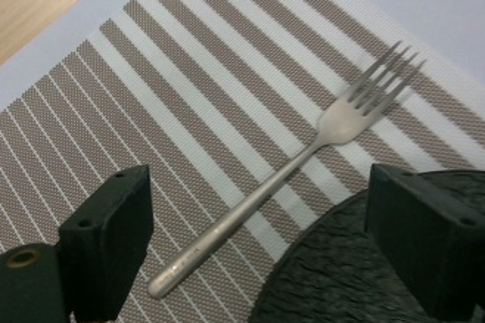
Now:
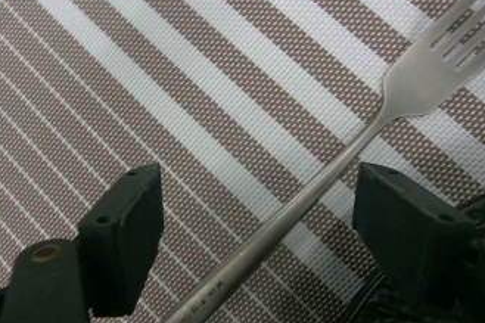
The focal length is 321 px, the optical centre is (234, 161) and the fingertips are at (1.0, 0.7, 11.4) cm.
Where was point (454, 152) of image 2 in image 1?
[364, 170]
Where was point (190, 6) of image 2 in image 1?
[194, 59]
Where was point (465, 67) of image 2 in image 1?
[368, 115]
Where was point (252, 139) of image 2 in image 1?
[228, 151]
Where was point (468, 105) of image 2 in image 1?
[372, 140]
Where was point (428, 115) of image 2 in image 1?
[346, 145]
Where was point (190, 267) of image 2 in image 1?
[176, 240]
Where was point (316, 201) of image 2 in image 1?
[268, 196]
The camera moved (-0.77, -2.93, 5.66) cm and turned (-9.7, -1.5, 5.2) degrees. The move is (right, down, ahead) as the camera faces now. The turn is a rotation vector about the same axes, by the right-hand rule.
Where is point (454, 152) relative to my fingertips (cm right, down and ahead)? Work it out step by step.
In image 1: (364, 170)
Lens distortion: small
With the camera's turn undone = (364, 170) rotated by (9.7, 1.5, -5.2) degrees = (373, 103)
Parallax in x = 373 - 454 = -81 px
Pixels from centre = 373 - 234 = 139 px
Depth = (focal length · move right - pixels from centre · move ahead) / parallax = (321 · (-0.77) - 139 · 5.66) / (-81) = (-247.17 - 786.74) / (-81) = -1033.91 / (-81) = 12.8 cm
Right of the camera = (x - centre x) · depth / focal length = (454 - 234) · 12.8 / 321 = 8.8 cm
Down from the camera = (y - centre y) · depth / focal length = (152 - 161) · 12.8 / 321 = -0.4 cm
Offset = (right, down, depth) - fingertips = (8.8, -0.4, 12.8) - (1.0, 0.7, 11.4) = (7.8, -1.1, 1.4) cm
Between the fingers? no
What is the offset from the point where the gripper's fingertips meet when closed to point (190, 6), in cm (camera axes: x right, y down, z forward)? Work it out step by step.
In image 1: (194, 59)
Lens distortion: small
With the camera's turn undone = (194, 59) rotated by (9.7, 1.5, -5.2) degrees = (188, 0)
Parallax in y = 0 - 6 = -6 px, too small to triangulate
Depth ≈ 14.0 cm
Right of the camera = (x - centre x) · depth / focal length = (190 - 234) · 14.0 / 321 = -1.9 cm
Down from the camera = (y - centre y) · depth / focal length = (6 - 161) · 14.0 / 321 = -6.8 cm
Offset = (right, down, depth) - fingertips = (-1.9, -6.8, 14.0) - (1.0, 0.7, 11.4) = (-2.9, -7.5, 2.6) cm
Between the fingers? no
